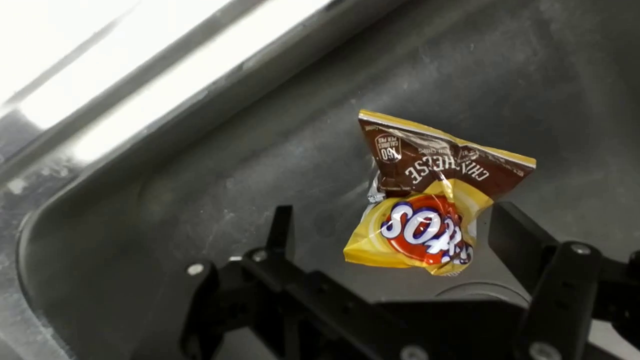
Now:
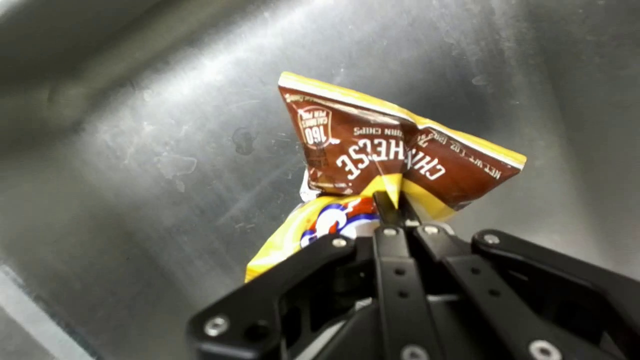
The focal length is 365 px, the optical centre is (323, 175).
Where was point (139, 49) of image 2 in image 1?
[225, 140]
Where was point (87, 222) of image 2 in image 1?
hidden
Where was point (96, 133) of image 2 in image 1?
[178, 225]
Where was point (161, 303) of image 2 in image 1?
out of view
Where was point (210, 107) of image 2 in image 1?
[293, 192]
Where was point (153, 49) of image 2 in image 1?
[239, 139]
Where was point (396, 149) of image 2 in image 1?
moved
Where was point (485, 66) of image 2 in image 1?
[576, 139]
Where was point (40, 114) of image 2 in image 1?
[127, 211]
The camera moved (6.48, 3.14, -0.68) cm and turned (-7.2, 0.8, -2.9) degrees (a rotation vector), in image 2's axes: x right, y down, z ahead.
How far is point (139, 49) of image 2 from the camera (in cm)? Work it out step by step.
Same point in image 1: (225, 140)
Lens distortion: small
Corrected for the turn = (225, 140) rotated by (7.2, -0.8, 2.9) degrees = (220, 87)
Parallax in x = 220 - 139 = 81 px
Pixels from centre = 220 - 323 = -103 px
Depth = (focal length × move right - pixels from centre × move ahead) / parallax = (365 × 6.48 - (-103) × (-0.68)) / 81 = (2365.2 - 70.04) / 81 = 2295.16 / 81 = 28.3 cm
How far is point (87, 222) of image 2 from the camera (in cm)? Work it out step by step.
Same point in image 1: hidden, so can't triangulate
Depth by eye ≈ 28.9 cm
